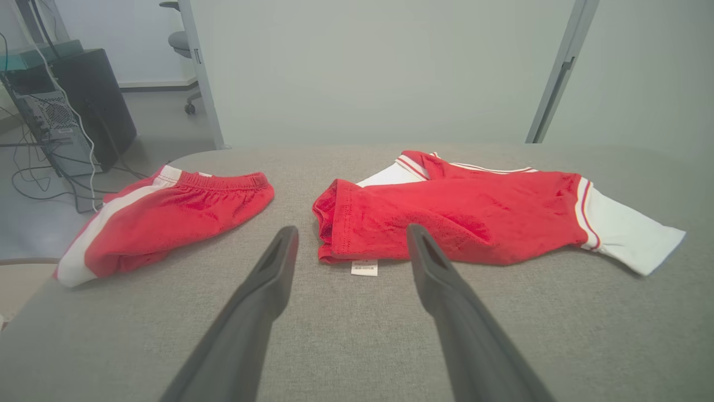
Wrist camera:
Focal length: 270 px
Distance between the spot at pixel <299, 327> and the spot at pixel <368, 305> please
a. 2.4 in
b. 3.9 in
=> a
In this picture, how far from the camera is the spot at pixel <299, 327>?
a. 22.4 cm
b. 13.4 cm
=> a
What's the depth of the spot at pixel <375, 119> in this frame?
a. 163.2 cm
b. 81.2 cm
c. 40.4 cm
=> b
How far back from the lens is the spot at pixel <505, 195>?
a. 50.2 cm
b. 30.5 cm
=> b
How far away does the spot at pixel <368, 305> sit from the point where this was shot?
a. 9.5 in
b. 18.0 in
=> a
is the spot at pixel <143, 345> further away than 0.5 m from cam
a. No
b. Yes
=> a
